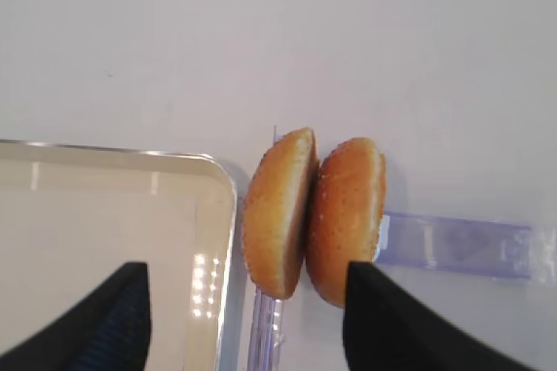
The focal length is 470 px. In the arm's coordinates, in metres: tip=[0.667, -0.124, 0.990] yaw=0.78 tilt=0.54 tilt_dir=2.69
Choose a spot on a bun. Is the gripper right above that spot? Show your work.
Bun: pixel (275, 209)
Going straight down, the gripper lands at: (289, 276)
Offset right in the image ≈ -0.004 m
Offset up in the image ≈ 0.031 m
Image right, in the arm's axes = (cos(yaw), sin(yaw)) = (cos(0.78), sin(0.78)) = (0.711, 0.703)
Image up, in the arm's axes = (-sin(yaw), cos(yaw)) = (-0.703, 0.711)
Move = offset right * image right + offset up * image up = -0.004 * (0.711, 0.703) + 0.031 * (-0.703, 0.711) = (-0.025, 0.019) m
Target = tip + move = (0.667, -0.124) + (-0.025, 0.019) = (0.642, -0.105) m
Distance to move = sqrt((-0.025)^2 + 0.019^2) = 0.031 m
Lined up (within 0.02 m)? 0.031 >= 0.02, so no
